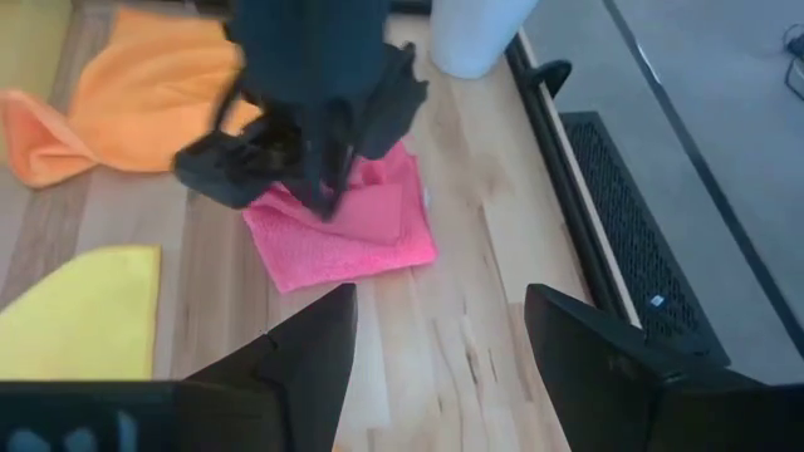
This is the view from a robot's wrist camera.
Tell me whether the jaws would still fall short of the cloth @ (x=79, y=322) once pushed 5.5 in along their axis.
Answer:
yes
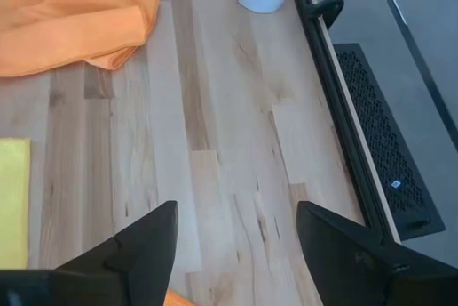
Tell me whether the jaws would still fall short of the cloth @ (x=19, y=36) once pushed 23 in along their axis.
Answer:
no
